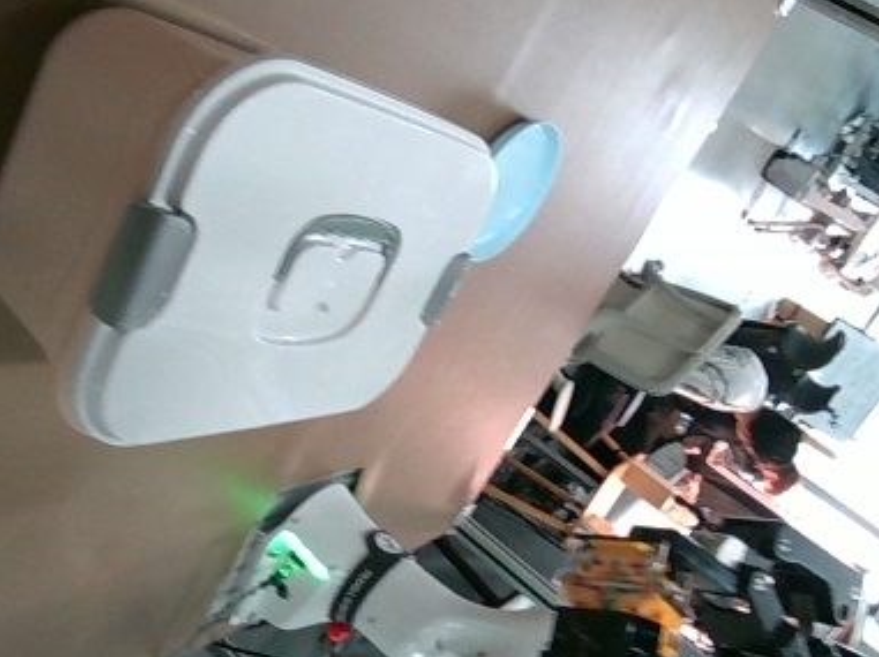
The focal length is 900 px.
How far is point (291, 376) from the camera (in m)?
0.610
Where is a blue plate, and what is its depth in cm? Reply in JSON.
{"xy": [515, 192], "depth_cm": 107.3}
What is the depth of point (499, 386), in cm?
152.7
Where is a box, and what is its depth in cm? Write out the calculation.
Position in the image: (268, 250)
Endpoints: (146, 442), (296, 60)
Size in pixels = √((296 - 146)² + (442 - 60)²) = 410 px
Physical size ≈ 23.0 cm
Depth = focal length × physical size / size in pixels = 900 × 23.0 / 410 = 50.5 cm
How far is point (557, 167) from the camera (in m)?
1.120
